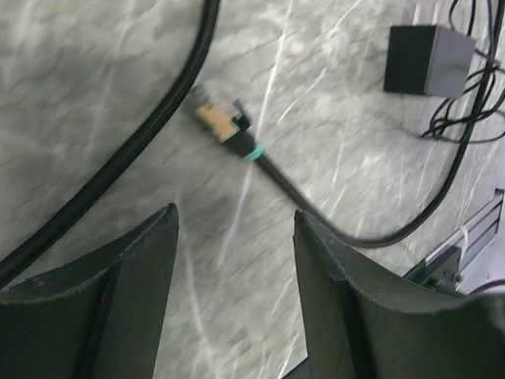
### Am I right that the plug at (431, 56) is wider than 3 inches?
No.

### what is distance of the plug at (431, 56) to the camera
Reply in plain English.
In camera coordinates, the plug at (431, 56) has a depth of 9.2 inches.

